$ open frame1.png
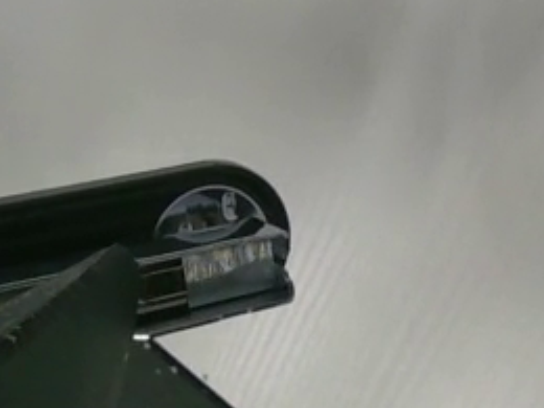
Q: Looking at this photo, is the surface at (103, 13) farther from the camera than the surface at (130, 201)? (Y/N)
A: Y
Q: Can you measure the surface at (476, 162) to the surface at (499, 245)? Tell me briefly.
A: About 2.5 centimetres.
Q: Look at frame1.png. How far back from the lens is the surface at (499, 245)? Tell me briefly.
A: The surface at (499, 245) sits about 22.9 centimetres away.
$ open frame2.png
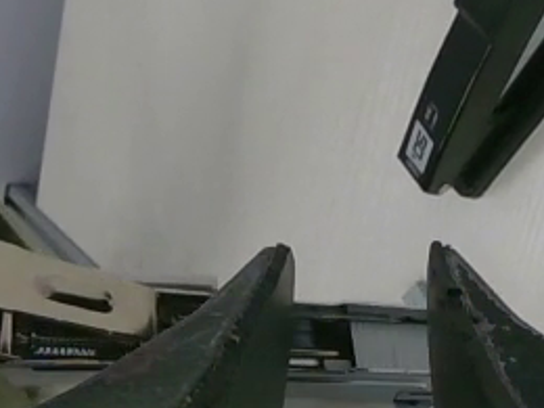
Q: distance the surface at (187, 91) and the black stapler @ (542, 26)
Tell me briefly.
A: The distance is about 29.5 centimetres.
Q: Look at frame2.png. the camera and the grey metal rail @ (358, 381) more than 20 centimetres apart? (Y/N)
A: N
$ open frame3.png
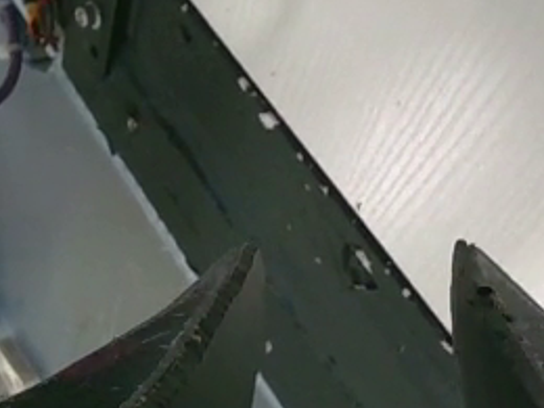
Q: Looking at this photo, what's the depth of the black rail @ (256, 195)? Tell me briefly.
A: Somewhere near 33.4 centimetres.
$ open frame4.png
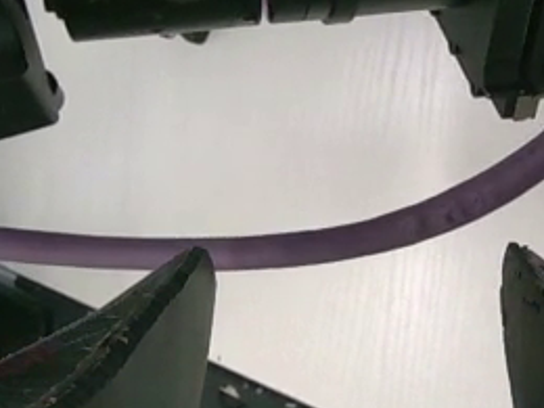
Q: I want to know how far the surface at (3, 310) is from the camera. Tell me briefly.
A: 60.0 centimetres or so.
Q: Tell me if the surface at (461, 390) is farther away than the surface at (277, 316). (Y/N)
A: N
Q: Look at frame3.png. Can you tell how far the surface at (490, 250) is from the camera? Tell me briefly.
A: 23.8 centimetres from the camera.
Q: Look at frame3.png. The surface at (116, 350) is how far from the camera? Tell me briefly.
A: Estimated at 9.9 centimetres.
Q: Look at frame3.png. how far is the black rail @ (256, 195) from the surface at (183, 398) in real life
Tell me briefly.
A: approx 24.9 centimetres
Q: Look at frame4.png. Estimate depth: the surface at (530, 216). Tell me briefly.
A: Close to 34.8 centimetres.
